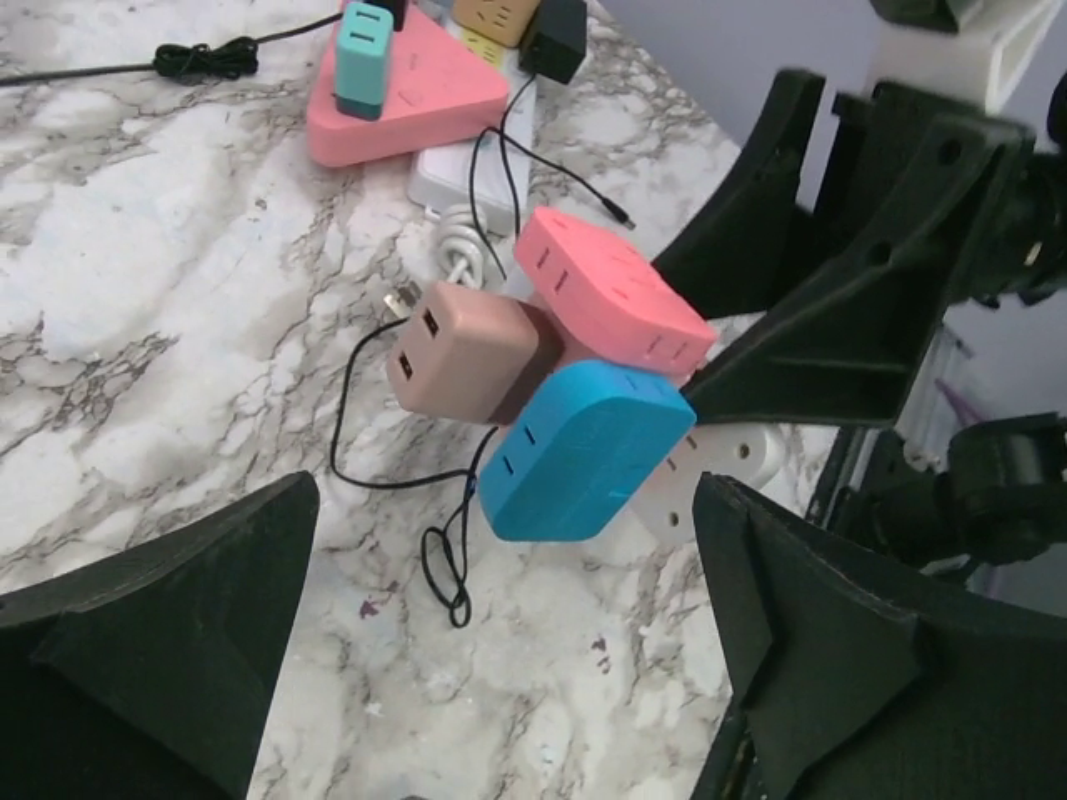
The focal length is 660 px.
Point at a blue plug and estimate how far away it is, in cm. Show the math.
Location: (602, 424)
Edge pixels: (500, 538), (646, 373)
Apparent span = sqrt((646 - 500)**2 + (538 - 373)**2) = 220 px
Actual span ~ 6.8 cm
Distance from the camera = focal length * actual span / apparent span = 660 * 6.8 / 220 = 20.4 cm
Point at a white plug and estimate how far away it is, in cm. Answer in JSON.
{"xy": [746, 450], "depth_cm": 24.4}
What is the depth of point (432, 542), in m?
0.36
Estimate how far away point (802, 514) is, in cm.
50.2
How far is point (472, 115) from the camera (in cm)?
42.2
